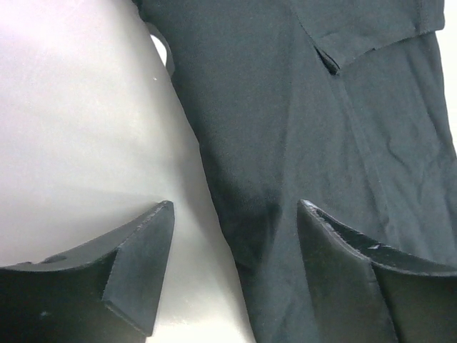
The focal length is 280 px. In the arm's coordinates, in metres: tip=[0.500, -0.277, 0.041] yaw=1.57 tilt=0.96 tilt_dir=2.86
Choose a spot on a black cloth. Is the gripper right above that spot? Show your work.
Black cloth: pixel (313, 101)
Spot straight below the gripper: (230, 207)
Error right in the picture ≈ 0.056 m
Error up in the picture ≈ 0.064 m
Picture right, in the arm's axes = (cos(yaw), sin(yaw)) = (cos(1.57), sin(1.57)) = (0.001, 1.000)
Picture up, in the arm's axes = (-sin(yaw), cos(yaw)) = (-1.000, 0.001)
Move = error right × picture right + error up × picture up = 0.056 × (0.001, 1.000) + 0.064 × (-1.000, 0.001) = (-0.064, 0.056) m
Goal = tip + move = (0.500, -0.277) + (-0.064, 0.056) = (0.436, -0.221) m
Distance to move = √((-0.064)² + 0.056²) = 0.085 m
Lined up (within 0.02 m)? 0.085 ≥ 0.02, so no
